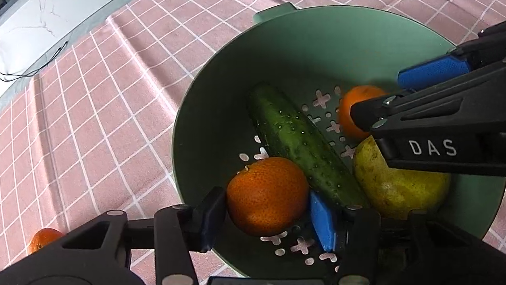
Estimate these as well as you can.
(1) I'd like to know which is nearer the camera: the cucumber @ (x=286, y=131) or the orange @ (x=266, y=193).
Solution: the orange
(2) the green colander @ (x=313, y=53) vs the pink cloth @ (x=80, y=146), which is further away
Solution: the pink cloth
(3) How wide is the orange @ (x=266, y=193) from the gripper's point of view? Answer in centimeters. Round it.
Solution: approx. 4 cm
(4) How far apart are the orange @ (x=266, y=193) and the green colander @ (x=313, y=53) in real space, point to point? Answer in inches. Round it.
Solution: approx. 5 in
